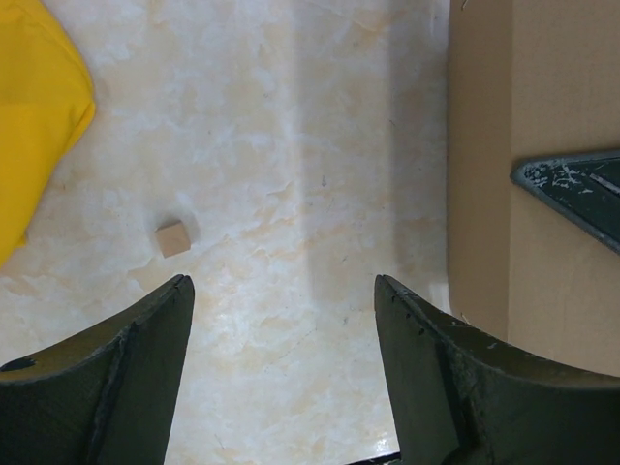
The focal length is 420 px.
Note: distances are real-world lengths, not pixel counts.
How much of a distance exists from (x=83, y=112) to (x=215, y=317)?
217 millimetres

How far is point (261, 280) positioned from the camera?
0.411 meters

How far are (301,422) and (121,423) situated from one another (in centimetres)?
39.5

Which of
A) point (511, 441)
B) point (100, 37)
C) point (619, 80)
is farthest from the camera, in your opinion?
point (100, 37)

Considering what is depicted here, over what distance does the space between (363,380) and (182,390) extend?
0.621 ft

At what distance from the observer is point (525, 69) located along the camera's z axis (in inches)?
9.17

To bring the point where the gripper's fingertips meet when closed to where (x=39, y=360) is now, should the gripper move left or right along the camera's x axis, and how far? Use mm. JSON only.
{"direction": "left", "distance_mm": 42}

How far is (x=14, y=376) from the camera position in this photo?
61 millimetres

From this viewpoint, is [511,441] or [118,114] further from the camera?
[118,114]

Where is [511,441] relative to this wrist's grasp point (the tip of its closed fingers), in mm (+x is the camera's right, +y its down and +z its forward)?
(39, 11, -86)

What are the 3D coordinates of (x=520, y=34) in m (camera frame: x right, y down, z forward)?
(0.113, -0.106, 0.230)

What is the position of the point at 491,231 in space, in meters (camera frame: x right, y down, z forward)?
(0.116, -0.001, 0.277)

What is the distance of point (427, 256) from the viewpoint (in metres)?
0.451

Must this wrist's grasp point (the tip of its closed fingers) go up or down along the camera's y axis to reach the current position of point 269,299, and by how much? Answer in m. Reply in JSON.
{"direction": "down", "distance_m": 0.048}

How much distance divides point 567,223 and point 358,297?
0.757 feet

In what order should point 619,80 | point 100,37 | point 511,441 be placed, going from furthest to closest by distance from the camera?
point 100,37
point 619,80
point 511,441

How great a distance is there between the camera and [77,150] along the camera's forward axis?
35.6cm

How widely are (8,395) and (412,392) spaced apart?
9.0 centimetres

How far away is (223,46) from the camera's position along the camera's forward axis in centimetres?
37.5

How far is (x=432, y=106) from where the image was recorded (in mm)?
431

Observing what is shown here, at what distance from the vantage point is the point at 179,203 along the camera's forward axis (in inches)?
15.06

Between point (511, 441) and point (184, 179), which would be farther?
point (184, 179)

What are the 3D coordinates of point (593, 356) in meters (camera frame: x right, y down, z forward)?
(0.161, 0.071, 0.248)

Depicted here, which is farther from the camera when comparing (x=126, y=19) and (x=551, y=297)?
(x=126, y=19)

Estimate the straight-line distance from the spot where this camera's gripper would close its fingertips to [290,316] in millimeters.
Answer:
282

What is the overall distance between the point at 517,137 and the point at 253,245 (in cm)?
24.7

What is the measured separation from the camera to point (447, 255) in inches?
17.44
